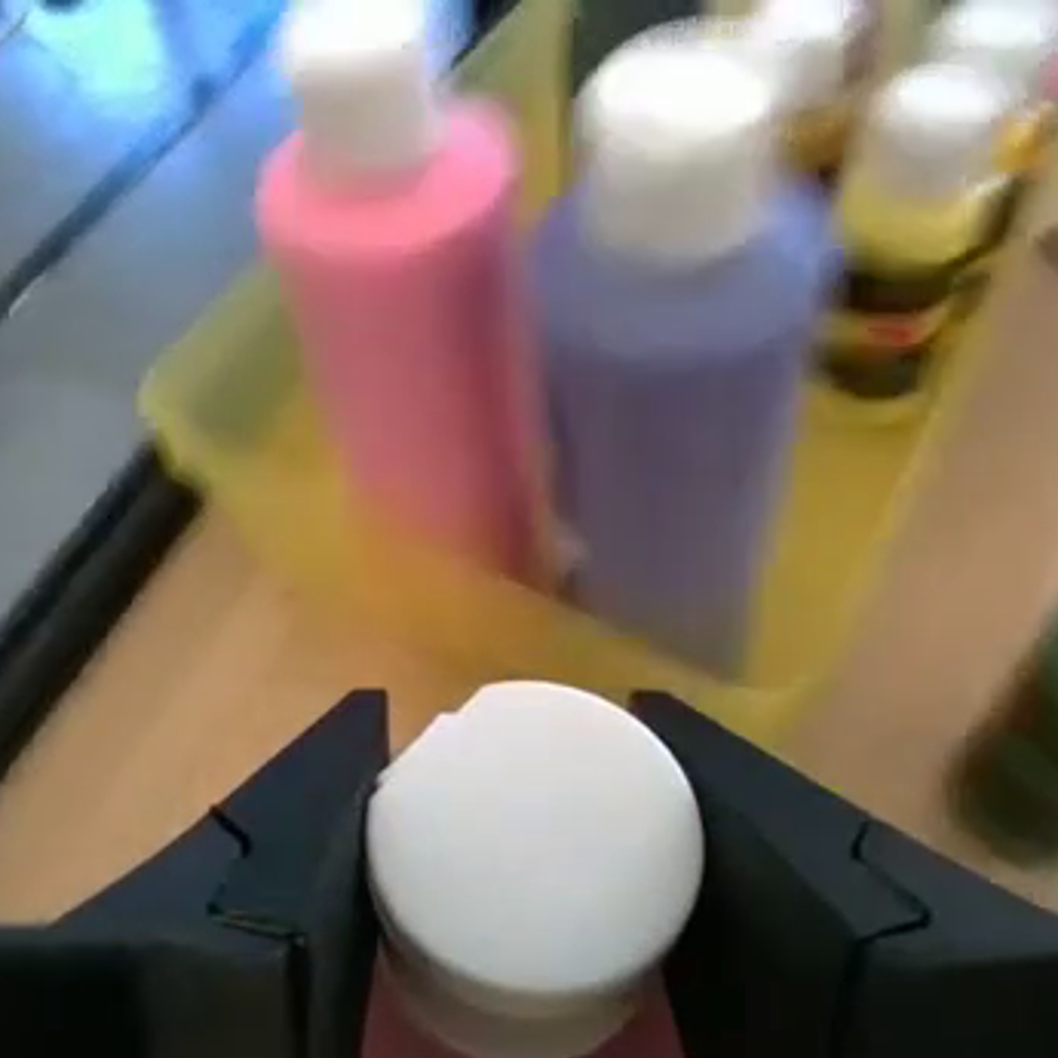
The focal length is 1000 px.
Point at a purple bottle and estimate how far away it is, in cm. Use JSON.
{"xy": [685, 256], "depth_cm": 14.7}
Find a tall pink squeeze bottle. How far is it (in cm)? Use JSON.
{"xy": [391, 173], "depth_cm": 17.3}
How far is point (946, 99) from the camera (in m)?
0.230
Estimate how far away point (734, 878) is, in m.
0.075
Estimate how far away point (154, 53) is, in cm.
224.0
